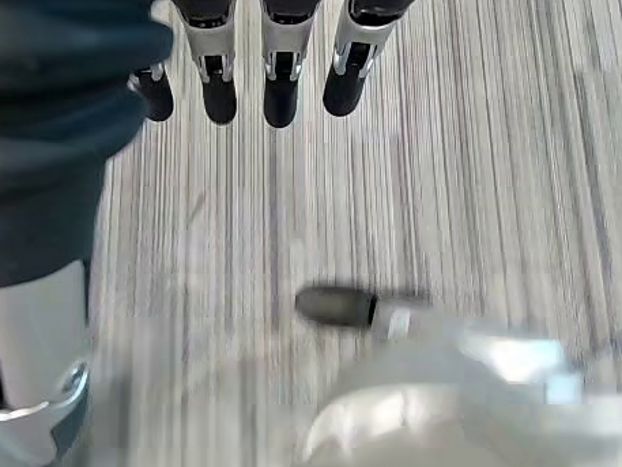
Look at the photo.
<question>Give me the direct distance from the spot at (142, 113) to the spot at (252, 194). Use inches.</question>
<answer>21.3 in.</answer>
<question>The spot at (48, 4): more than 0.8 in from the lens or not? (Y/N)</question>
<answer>Y.</answer>
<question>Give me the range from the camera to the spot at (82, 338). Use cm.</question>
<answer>7.0 cm.</answer>
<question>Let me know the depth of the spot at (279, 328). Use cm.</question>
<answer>57.4 cm.</answer>
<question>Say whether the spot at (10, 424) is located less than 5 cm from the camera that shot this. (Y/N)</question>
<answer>N.</answer>
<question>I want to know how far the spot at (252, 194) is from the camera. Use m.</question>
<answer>0.599 m.</answer>
